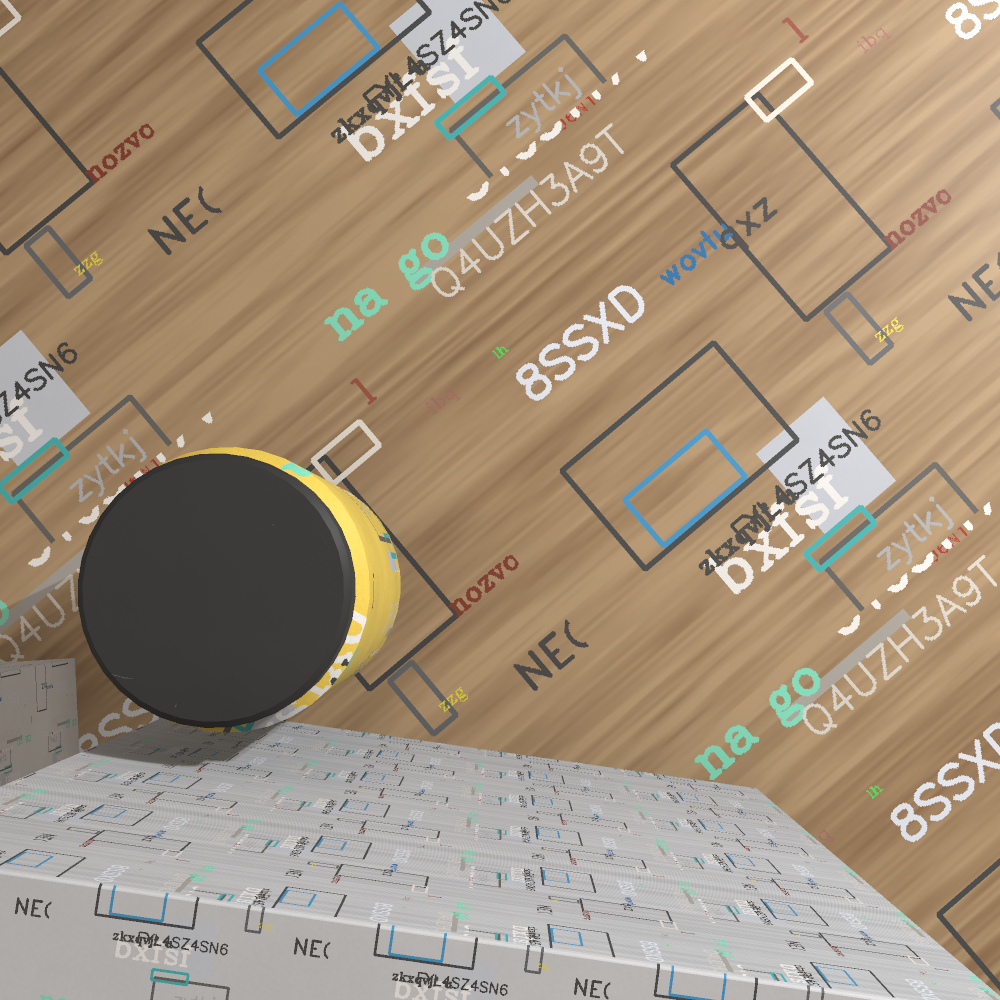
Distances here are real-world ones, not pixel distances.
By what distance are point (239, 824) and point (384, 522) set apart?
0.221 meters

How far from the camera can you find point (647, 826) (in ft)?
1.349

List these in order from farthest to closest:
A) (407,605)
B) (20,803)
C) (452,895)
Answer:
(407,605), (20,803), (452,895)

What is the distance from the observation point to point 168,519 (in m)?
0.391

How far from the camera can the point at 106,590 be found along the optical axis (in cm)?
39.0

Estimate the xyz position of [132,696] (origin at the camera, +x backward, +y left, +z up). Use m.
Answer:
(-0.389, 0.105, -0.056)

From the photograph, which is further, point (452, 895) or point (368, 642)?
point (368, 642)

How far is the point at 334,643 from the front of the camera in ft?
1.277

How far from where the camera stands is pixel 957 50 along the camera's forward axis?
1.805 ft

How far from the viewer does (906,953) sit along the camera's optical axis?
0.973 ft

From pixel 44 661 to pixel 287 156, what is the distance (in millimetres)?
220

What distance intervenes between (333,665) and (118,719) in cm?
17.0

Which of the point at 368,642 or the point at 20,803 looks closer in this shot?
the point at 20,803

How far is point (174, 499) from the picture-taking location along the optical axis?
39.1cm

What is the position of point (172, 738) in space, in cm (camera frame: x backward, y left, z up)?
(-45.1, 10.8, -7.9)

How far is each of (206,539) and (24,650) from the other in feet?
0.613

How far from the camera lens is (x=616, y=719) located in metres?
0.536

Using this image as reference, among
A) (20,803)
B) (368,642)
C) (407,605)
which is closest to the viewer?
(20,803)

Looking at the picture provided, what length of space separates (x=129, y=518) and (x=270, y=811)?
96 millimetres

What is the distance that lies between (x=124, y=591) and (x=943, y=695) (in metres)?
0.322

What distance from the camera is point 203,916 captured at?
0.854ft

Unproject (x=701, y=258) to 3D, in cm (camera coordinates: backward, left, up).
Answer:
(-54.6, -8.1, 9.7)
